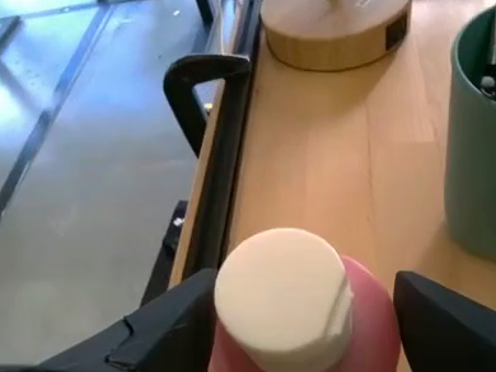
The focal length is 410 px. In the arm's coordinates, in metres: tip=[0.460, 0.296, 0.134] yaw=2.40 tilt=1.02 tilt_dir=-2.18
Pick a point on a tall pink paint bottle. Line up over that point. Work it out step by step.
Tall pink paint bottle: pixel (294, 333)
Going straight down, the gripper lands at: (305, 287)
Error right in the image ≈ 0.000 m
Error up in the image ≈ -0.023 m
Image right, in the arm's axes = (cos(yaw), sin(yaw)) = (cos(2.40), sin(2.40)) = (-0.737, 0.675)
Image up, in the arm's axes = (-sin(yaw), cos(yaw)) = (-0.675, -0.737)
Move = error right · image right + error up · image up = 0.000 · (-0.737, 0.675) + (-0.023) · (-0.675, -0.737) = (0.016, 0.017) m
New position = tip + move = (0.460, 0.296) + (0.016, 0.017) = (0.476, 0.313) m
Distance to move = √(0.016² + 0.017²) = 0.023 m
Lined up to begin with (within 0.02 m)? 0.023 ≥ 0.02, so no
